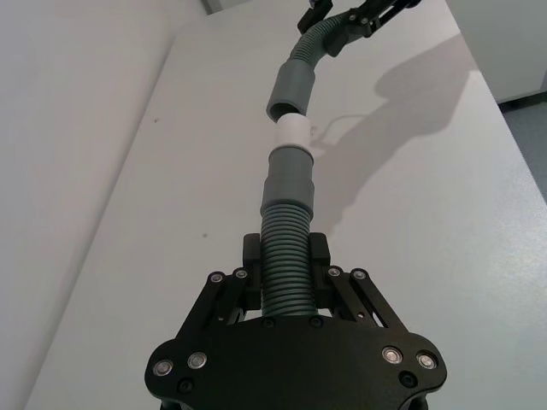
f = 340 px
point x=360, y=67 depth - 0.452 meters
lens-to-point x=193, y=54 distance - 0.619 meters
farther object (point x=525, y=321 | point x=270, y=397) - point x=525, y=321
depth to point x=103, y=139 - 0.431 meters
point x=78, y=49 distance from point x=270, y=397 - 0.461 meters
